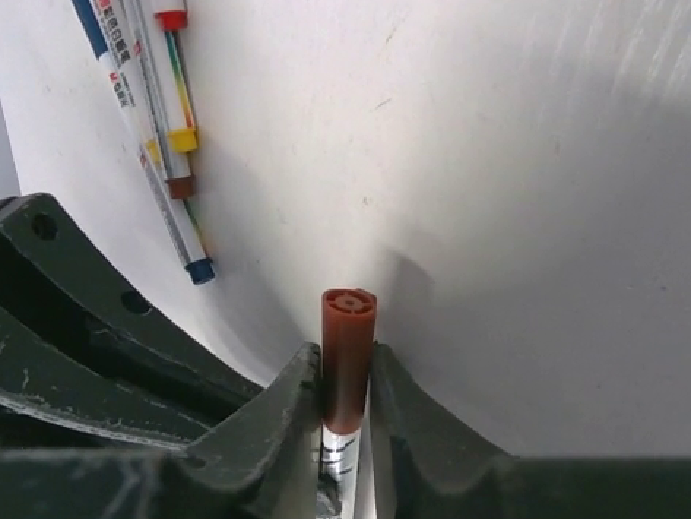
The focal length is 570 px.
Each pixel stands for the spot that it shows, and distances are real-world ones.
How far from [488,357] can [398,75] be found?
0.062 meters

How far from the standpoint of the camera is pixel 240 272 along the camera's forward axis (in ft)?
0.674

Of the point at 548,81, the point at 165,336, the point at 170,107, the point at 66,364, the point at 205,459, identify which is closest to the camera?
the point at 205,459

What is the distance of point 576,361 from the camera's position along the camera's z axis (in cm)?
10.3

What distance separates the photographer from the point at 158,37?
7.42 inches

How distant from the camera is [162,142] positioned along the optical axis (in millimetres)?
206

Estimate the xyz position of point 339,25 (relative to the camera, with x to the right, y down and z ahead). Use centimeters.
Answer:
(-0.1, -5.2, 13.0)

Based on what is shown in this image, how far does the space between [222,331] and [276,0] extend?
132 millimetres

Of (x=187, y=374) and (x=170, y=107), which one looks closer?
(x=187, y=374)

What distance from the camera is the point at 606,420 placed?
101 millimetres

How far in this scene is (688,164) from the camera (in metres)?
0.080

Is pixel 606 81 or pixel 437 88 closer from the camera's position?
pixel 606 81

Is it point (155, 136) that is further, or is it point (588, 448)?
point (155, 136)

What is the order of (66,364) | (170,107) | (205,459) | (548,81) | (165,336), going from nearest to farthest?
(205,459)
(548,81)
(66,364)
(165,336)
(170,107)

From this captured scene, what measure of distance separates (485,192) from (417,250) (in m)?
0.025

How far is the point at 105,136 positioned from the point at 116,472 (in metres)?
0.285

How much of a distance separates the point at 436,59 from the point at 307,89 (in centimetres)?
4.4

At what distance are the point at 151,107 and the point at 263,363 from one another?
0.329ft

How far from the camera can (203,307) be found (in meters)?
0.244

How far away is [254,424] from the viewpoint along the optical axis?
3.52 inches

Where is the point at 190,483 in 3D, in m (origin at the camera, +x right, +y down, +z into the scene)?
(-0.010, 0.015, 0.038)

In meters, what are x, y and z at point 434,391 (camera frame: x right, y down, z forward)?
(0.022, 0.032, 0.137)

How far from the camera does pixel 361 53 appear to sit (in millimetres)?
127
